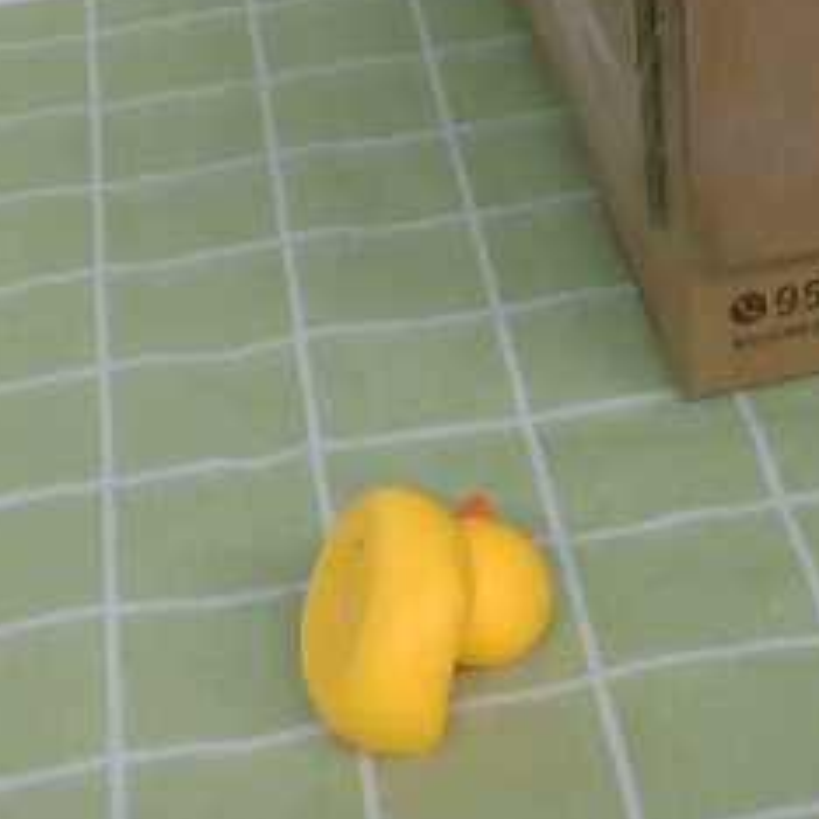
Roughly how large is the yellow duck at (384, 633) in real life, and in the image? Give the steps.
Physical span ≈ 5.1 cm
Endpoints: (312, 706), (495, 523)
Span in pixels = √((495 - 312)² + (706 - 523)²) = 259 px
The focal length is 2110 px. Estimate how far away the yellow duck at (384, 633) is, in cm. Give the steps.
Distance from the camera = focal length · physical span / span in pixels = 2110 · 5.1 / 259 = 41.5 cm
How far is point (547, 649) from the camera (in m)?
0.419
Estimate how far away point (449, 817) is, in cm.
39.2
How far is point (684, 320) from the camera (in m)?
0.458
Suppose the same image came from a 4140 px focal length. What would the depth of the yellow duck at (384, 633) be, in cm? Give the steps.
Distance from the camera = focal length · physical span / span in pixels = 4140 · 5.1 / 259 = 81.5 cm
